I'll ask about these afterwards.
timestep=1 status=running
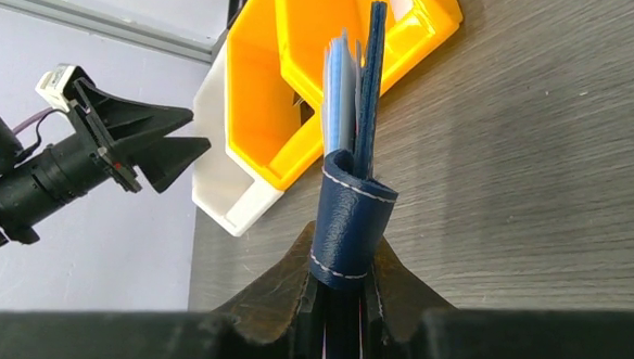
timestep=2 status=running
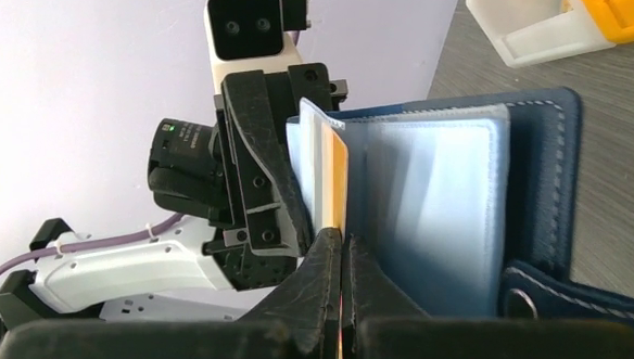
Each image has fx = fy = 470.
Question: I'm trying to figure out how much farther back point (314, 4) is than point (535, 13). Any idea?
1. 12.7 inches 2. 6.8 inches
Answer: 1

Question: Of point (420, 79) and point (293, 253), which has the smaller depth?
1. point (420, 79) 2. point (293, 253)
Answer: 2

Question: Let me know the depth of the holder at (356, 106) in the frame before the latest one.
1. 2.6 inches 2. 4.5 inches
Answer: 2

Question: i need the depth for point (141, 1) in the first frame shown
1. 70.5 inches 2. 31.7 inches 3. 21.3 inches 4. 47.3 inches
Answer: 2

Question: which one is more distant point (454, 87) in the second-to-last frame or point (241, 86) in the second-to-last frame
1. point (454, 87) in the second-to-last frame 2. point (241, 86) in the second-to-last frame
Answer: 2

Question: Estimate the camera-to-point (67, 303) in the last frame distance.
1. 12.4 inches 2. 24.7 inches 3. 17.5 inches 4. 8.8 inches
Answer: 3

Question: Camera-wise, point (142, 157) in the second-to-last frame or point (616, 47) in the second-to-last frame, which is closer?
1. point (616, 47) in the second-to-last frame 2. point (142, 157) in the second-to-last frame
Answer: 1

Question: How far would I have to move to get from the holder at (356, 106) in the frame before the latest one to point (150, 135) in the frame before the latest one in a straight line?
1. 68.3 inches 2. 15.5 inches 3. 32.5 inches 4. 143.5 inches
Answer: 2

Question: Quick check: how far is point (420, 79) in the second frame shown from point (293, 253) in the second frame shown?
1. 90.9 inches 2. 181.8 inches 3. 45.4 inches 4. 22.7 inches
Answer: 4

